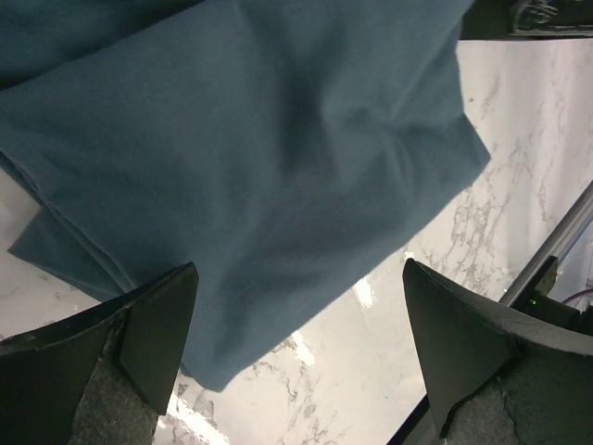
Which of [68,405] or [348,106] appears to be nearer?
[68,405]

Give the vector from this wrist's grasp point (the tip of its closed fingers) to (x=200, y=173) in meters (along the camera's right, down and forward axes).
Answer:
(-0.041, -0.040, 0.004)

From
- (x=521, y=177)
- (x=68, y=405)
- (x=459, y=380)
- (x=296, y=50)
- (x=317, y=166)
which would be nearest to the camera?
(x=68, y=405)

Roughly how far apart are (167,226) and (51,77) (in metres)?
0.065

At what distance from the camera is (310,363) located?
0.275m

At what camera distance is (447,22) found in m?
0.189

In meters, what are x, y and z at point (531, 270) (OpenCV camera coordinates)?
(0.338, 0.068, 0.529)

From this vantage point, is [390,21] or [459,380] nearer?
[459,380]

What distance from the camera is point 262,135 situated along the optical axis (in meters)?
0.170

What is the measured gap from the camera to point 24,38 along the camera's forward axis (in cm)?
12.1

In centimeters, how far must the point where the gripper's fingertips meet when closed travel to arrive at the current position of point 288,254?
4.6

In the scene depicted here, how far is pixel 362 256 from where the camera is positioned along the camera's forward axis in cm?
21.4

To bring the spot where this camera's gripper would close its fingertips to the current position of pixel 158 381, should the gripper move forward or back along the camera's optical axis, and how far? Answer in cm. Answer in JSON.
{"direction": "back", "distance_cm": 4.0}

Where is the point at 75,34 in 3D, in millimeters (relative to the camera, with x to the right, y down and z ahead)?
(-81, -68, 129)

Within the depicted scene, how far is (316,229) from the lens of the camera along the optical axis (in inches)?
7.84

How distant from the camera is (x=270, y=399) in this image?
0.258 m

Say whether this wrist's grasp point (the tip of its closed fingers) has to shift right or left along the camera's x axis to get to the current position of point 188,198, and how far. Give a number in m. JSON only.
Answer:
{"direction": "left", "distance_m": 0.046}

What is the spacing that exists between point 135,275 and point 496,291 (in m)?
0.462

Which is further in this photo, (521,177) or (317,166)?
(521,177)

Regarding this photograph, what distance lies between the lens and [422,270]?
0.422 feet

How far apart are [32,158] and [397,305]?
0.944ft

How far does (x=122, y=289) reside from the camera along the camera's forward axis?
0.157 m

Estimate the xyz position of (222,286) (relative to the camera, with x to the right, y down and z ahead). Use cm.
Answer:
(-3.9, 3.1, 18.1)

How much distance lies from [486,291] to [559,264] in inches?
9.72

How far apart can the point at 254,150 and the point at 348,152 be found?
5.2 cm

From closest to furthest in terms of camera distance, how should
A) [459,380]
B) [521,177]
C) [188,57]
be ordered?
[459,380] → [188,57] → [521,177]

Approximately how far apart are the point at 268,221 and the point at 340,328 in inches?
5.45
